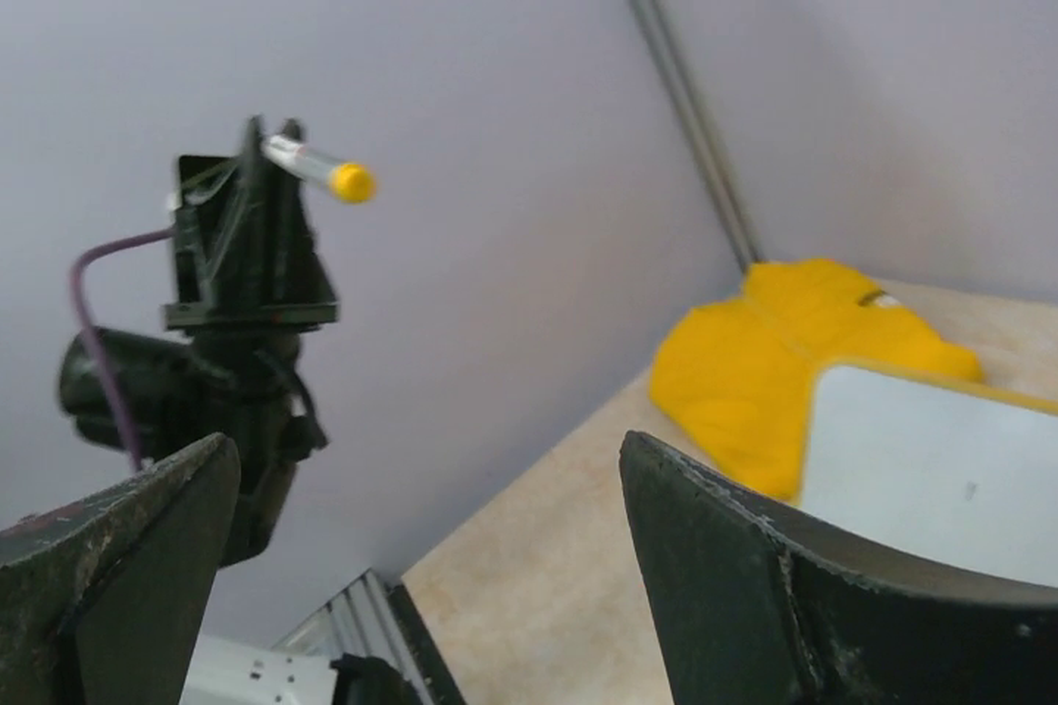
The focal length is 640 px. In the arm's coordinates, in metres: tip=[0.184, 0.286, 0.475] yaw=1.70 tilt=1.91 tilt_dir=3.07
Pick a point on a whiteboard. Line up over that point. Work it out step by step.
Whiteboard: at (938, 456)
Spot straight below the gripper: below the image
Offset right in the image ≈ 0.178 m
Offset up in the image ≈ 0.157 m
Image right, in the arm's axes = (cos(yaw), sin(yaw)) = (cos(1.70), sin(1.70)) = (-0.129, 0.992)
Image up, in the arm's axes = (-sin(yaw), cos(yaw)) = (-0.992, -0.129)
Move = offset right · image right + offset up · image up = 0.178 · (-0.129, 0.992) + 0.157 · (-0.992, -0.129) = (-0.179, 0.156) m
Goal = tip + move = (0.184, 0.286) + (-0.179, 0.156) = (0.005, 0.442) m
Distance to move = √((-0.179)² + 0.156²) = 0.237 m
Lined up before the move (within 0.02 m)? 0.237 ≥ 0.02, so no
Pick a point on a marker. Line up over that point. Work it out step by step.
Marker: at (293, 154)
Spot straight below the gripper: below the image
Offset right in the image ≈ -0.023 m
Offset up in the image ≈ 0.120 m
Image right, in the arm's axes = (cos(yaw), sin(yaw)) = (cos(1.70), sin(1.70)) = (-0.129, 0.992)
Image up, in the arm's axes = (-sin(yaw), cos(yaw)) = (-0.992, -0.129)
Move = offset right · image right + offset up · image up = -0.023 · (-0.129, 0.992) + 0.120 · (-0.992, -0.129) = (-0.116, -0.038) m
Goal = tip + move = (0.184, 0.286) + (-0.116, -0.038) = (0.068, 0.248) m
Distance to move = √((-0.116)² + (-0.038)²) = 0.122 m
Lined up before the move (within 0.02 m)? 0.122 ≥ 0.02, so no
